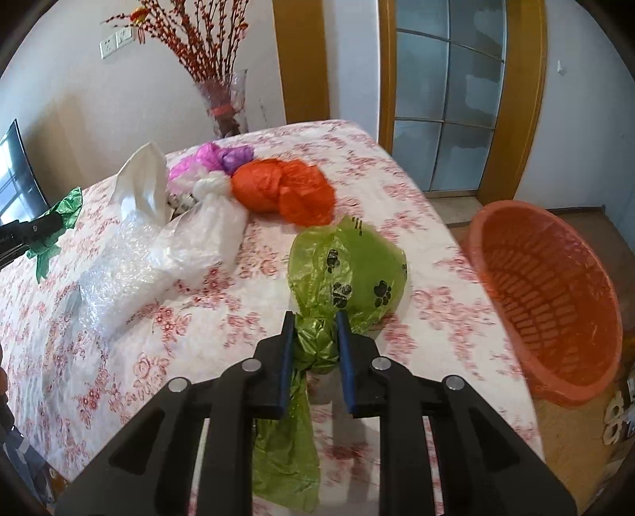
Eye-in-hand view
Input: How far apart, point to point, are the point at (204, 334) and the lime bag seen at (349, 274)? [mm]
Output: 108 mm
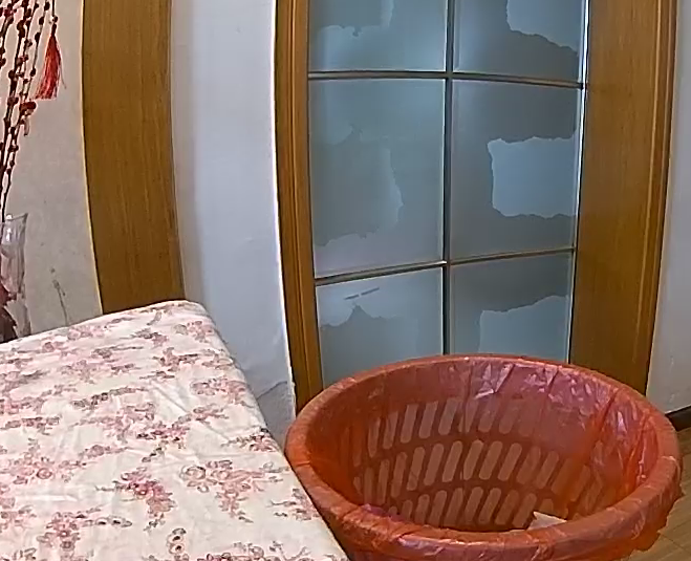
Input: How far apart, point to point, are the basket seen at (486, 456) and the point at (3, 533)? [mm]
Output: 425 mm
